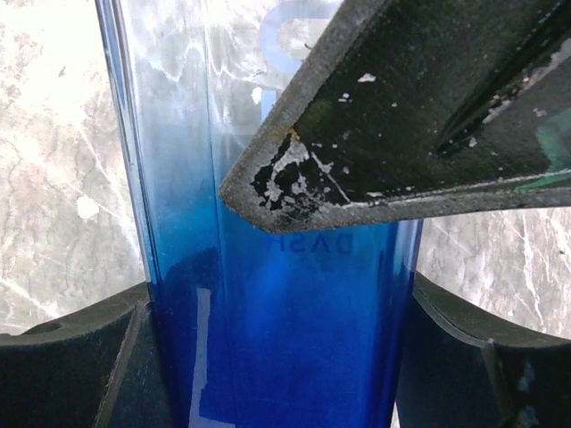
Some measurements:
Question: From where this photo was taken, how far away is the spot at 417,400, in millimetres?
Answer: 87

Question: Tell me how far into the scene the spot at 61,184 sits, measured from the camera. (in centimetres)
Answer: 19

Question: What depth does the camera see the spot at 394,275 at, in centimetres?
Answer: 9

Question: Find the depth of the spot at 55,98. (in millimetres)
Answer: 186

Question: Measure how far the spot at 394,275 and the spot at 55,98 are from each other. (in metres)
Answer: 0.18

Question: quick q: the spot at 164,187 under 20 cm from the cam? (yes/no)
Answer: Yes

